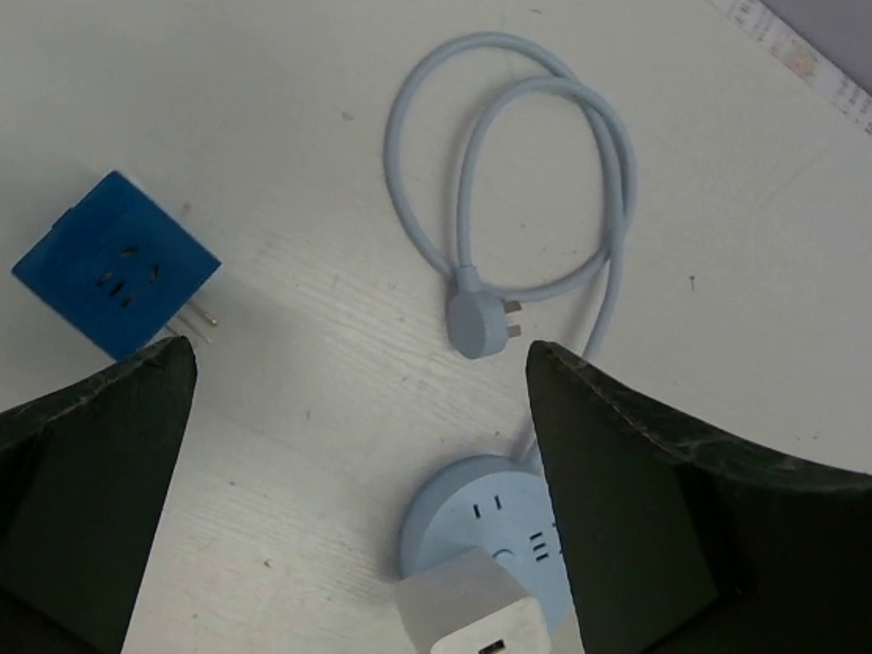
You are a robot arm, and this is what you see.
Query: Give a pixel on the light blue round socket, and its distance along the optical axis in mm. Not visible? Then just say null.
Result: (486, 517), 325 millimeters
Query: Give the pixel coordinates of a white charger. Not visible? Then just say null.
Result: (478, 615)
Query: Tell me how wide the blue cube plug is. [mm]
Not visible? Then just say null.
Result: roughly 59 millimeters
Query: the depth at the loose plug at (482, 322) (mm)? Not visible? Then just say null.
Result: Its depth is about 326 millimeters.
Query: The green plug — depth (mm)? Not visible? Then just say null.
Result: null
